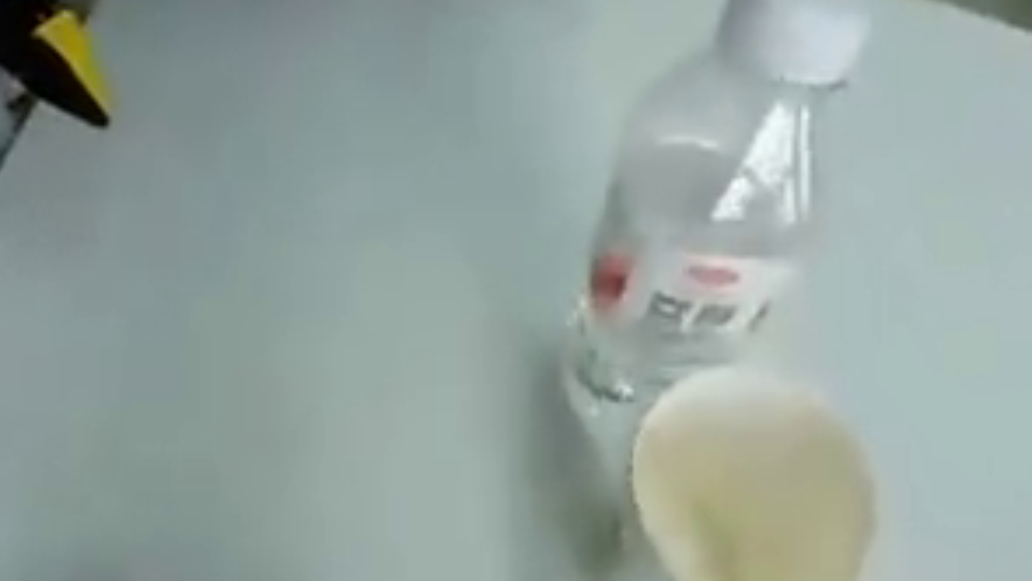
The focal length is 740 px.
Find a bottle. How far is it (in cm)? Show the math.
Pixel: (708, 204)
Opposite edges: (615, 163), (814, 219)
Size in the image = sqrt((814 - 615)^2 + (219 - 163)^2) = 207 px
Actual size: about 5.4 cm
Distance = focal length * actual size / size in the image = 740 * 5.4 / 207 = 19.3 cm
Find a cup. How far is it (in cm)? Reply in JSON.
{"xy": [750, 477], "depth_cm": 18.9}
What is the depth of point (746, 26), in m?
0.150
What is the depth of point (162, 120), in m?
0.315
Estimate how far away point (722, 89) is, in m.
0.167
